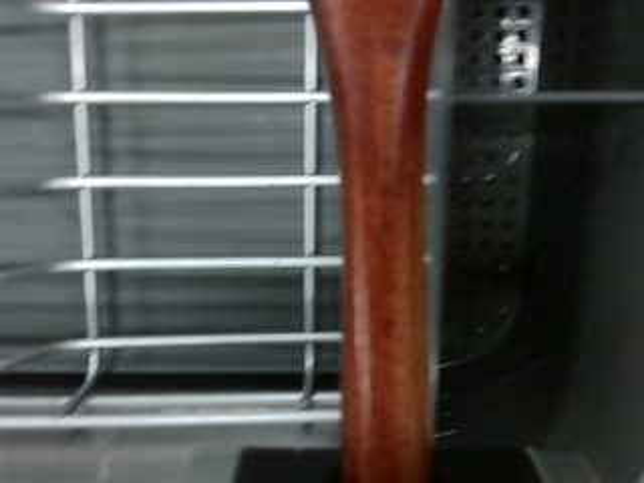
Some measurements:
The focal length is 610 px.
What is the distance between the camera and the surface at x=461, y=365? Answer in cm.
24 cm
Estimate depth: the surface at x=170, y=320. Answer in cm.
26 cm
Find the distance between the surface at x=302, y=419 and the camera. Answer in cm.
21 cm
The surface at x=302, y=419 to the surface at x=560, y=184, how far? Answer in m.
0.12 m
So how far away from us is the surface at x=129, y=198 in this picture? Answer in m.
0.25 m
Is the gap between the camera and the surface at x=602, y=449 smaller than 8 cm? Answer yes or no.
no
